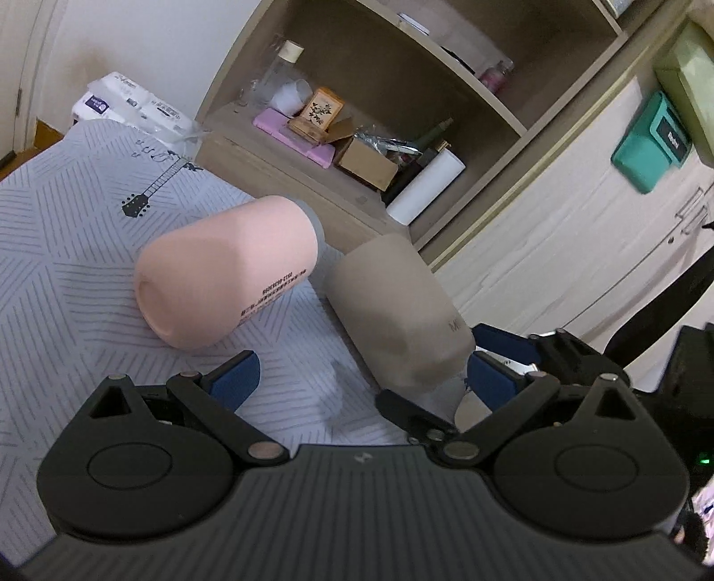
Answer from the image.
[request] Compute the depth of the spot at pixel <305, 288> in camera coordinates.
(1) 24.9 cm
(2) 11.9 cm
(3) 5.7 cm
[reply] (1) 24.9 cm
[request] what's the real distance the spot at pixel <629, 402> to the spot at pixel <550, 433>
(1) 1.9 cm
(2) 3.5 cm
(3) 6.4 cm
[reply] (2) 3.5 cm
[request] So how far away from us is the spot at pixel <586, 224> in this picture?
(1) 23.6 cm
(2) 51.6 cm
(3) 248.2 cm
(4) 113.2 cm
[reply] (2) 51.6 cm
